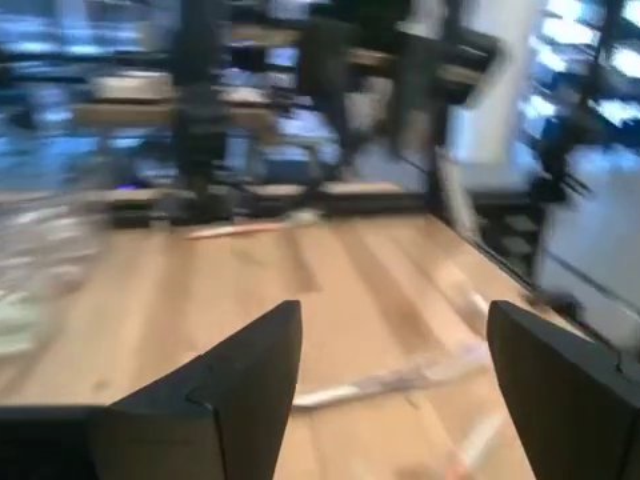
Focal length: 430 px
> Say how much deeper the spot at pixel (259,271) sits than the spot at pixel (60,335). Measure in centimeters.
My estimate is 11.7 centimeters.
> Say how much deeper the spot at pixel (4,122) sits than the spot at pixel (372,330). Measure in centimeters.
by 303.5 centimeters
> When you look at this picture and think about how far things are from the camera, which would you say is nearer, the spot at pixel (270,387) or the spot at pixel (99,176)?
I'd say the spot at pixel (270,387).
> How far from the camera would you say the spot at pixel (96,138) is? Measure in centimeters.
It's 185.4 centimeters away.
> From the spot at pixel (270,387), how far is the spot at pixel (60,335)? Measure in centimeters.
approx 38.1 centimeters
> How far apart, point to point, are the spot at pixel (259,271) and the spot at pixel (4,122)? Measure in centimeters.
I'd say 381.0 centimeters.
